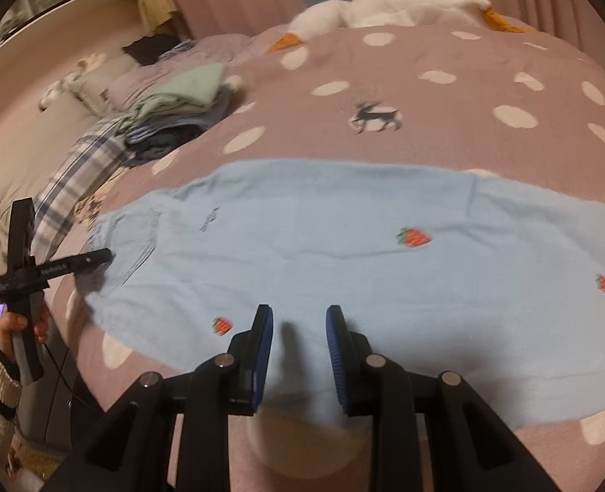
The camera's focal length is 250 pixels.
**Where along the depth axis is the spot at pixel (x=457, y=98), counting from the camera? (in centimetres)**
Somewhere near 27.6 centimetres.

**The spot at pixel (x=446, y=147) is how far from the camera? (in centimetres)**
Close to 22.3 centimetres.

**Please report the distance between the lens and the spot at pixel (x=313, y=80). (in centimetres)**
I'd say 45.0 centimetres.

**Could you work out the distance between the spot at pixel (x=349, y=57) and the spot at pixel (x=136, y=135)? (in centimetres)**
Just about 47.8 centimetres.

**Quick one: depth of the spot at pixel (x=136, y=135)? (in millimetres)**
428 millimetres from the camera.

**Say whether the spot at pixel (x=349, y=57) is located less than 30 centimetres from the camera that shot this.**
No.

